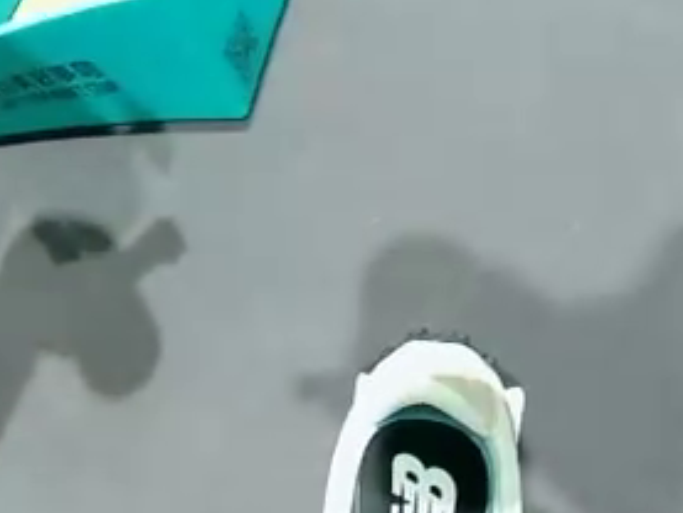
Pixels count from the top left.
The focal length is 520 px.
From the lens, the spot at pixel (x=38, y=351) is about 35.2 centimeters away.
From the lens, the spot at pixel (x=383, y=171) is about 33.0 centimeters away.
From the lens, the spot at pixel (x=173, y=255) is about 34.6 centimeters away.
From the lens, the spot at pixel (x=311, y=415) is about 29.7 centimeters away.
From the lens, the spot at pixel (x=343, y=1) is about 38.0 centimeters away.
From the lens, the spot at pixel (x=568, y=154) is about 30.9 centimeters away.
